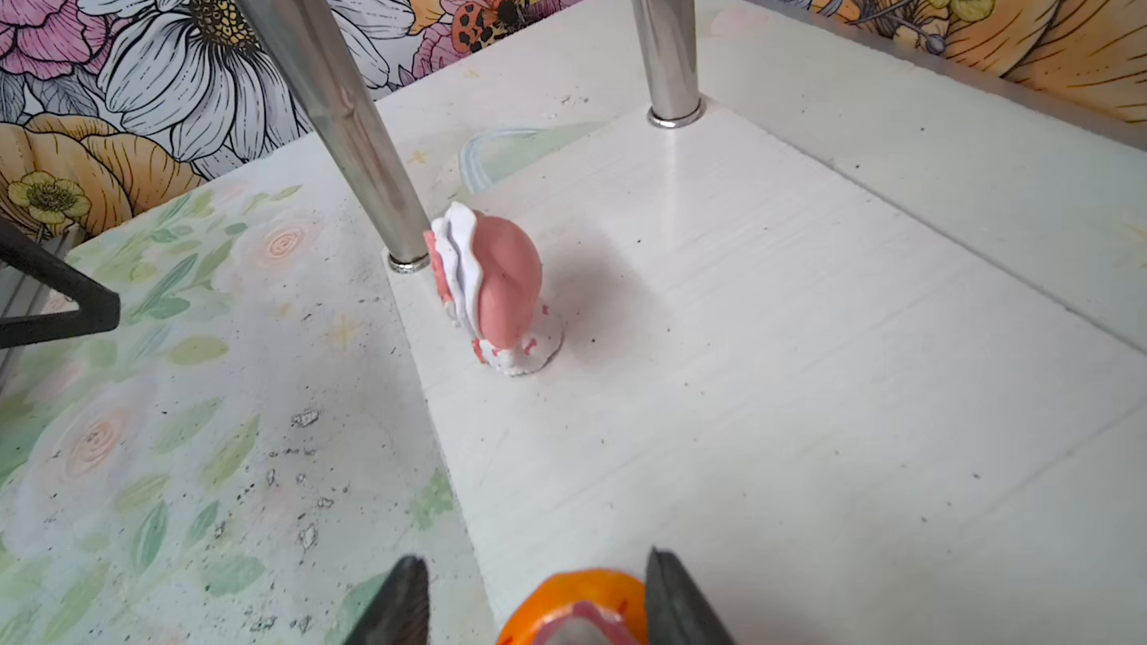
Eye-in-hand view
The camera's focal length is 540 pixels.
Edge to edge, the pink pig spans 1.4 in.
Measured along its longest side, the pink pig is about 2.5 in.
